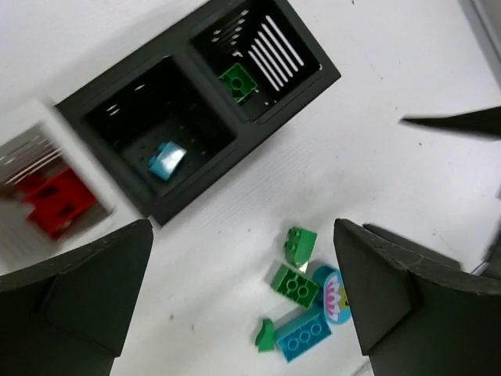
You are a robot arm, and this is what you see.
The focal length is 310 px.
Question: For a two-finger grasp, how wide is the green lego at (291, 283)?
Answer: Roughly 32mm.

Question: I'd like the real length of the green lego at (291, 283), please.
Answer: Roughly 52mm.

